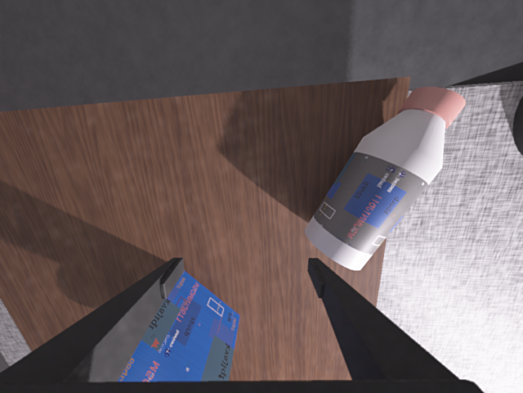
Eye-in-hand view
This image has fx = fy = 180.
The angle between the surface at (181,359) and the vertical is 0°.
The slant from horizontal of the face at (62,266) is 0°.
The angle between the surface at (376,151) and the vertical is 33°.
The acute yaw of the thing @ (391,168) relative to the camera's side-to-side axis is 64°.
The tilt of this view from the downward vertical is 17°.
